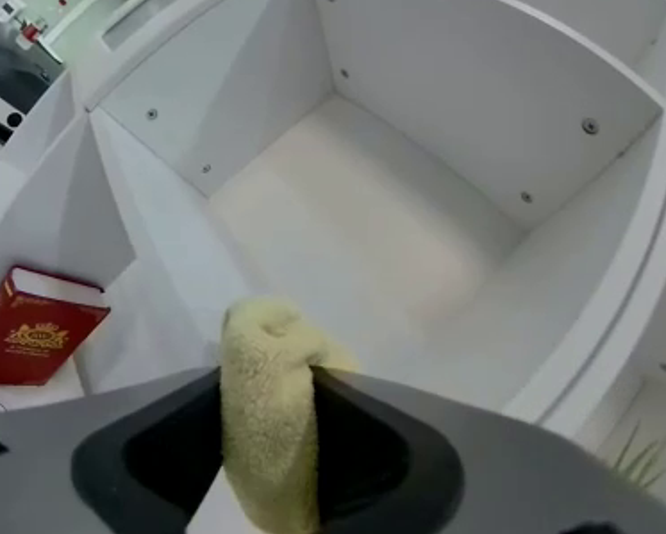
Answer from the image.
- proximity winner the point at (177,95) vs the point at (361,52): the point at (177,95)
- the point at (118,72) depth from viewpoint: 0.177 m
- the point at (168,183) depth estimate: 0.270 m
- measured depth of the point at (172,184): 0.281 m
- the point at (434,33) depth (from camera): 0.209 m
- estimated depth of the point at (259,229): 0.391 m
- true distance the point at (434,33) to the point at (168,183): 0.336 m
